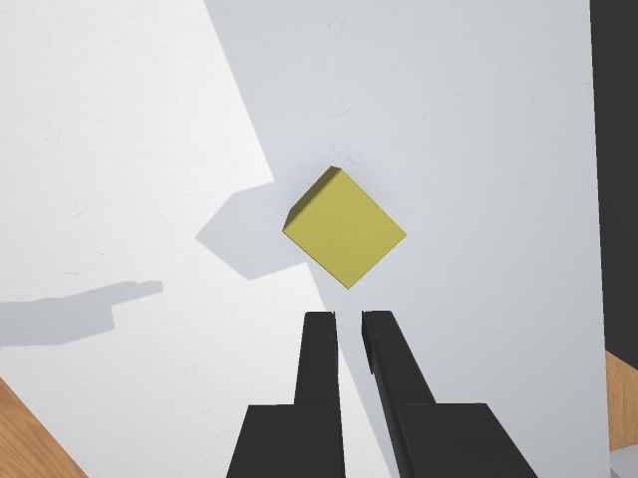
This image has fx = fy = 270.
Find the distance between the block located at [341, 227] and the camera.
Close to 181 millimeters.
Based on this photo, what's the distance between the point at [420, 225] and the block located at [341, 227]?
Just about 126 millimeters.
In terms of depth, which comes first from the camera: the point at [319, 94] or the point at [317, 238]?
The point at [317, 238], by the look of it.
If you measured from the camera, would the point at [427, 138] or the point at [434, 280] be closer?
Going with the point at [427, 138].
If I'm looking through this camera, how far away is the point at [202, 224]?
Somewhere near 262 millimeters.
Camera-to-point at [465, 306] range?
That's 300 millimeters.
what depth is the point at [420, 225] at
Maybe 271 millimeters.
